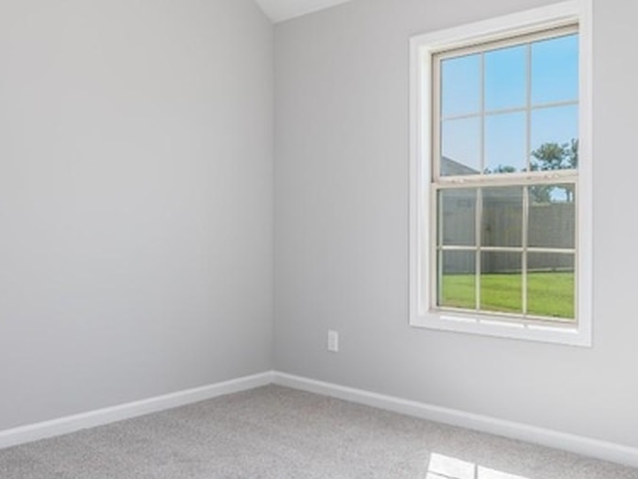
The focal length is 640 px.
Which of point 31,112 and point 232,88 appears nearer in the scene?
point 31,112

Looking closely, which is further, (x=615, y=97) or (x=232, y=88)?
(x=232, y=88)

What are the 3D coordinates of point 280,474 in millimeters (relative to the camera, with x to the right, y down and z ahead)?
(-165, 1003, 2725)

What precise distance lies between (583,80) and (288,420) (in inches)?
90.2

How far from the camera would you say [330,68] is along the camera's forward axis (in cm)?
400

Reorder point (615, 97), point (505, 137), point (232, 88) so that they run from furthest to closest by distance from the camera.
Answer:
point (232, 88)
point (505, 137)
point (615, 97)

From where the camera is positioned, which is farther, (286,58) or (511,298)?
(286,58)

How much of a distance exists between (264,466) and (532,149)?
2.02 metres

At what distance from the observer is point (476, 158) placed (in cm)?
346

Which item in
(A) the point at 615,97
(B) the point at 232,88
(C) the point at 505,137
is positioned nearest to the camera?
(A) the point at 615,97

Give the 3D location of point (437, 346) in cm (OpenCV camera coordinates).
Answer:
(66, 59, 351)

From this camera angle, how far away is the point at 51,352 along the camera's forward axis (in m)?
3.27

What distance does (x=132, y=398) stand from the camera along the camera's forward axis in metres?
3.60

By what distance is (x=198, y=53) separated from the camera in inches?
153

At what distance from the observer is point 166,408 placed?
3718mm

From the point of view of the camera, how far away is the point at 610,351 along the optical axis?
9.45 feet

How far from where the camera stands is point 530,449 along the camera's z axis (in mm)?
3021

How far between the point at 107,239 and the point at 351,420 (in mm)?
1656

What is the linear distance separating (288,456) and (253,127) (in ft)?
7.17

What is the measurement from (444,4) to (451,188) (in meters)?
1.00

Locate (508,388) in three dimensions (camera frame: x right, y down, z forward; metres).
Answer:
(0.96, 0.76, 3.22)

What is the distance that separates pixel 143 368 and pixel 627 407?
252 cm

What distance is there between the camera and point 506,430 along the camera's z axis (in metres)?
3.20
